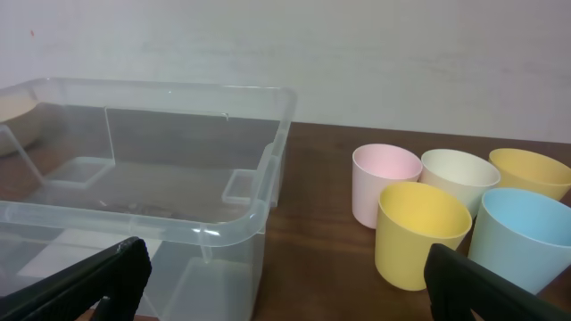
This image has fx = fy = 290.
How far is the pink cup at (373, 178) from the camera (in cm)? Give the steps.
Real span ≈ 8.7 cm
Edges: (352, 203), (400, 148)
Span in the image = √((400 − 352)² + (203 − 148)²) = 73 px
Distance from the camera = focal length × real span ÷ span in the image = 290 × 8.7 ÷ 73 = 34.6 cm
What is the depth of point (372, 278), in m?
0.286
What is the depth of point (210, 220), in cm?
34.3
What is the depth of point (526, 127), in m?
0.541
